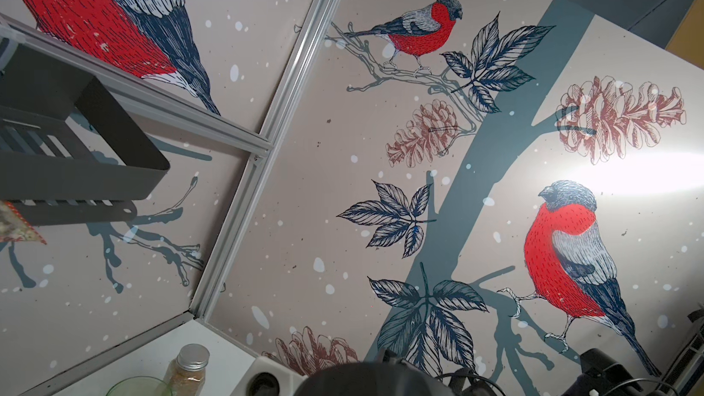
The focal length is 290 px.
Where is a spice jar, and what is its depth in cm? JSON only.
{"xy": [186, 368], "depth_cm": 42.5}
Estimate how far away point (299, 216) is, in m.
0.699
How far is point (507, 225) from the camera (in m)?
0.641
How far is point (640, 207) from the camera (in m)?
0.603
